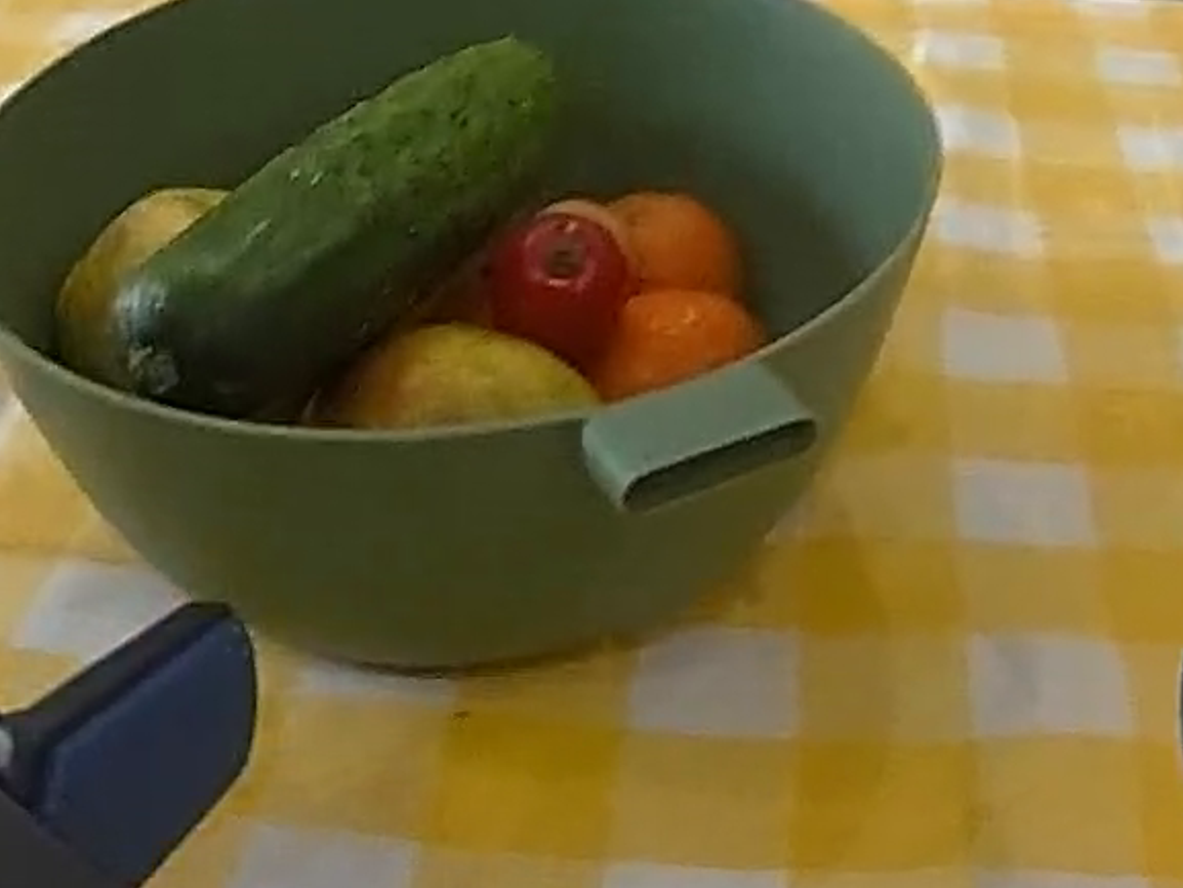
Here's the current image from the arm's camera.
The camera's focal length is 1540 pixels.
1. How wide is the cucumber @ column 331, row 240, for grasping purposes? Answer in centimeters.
3.8
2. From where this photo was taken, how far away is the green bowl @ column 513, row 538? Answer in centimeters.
23.5
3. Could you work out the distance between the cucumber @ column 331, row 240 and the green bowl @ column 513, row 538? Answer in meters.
0.062
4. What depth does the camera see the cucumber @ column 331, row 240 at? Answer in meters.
0.258
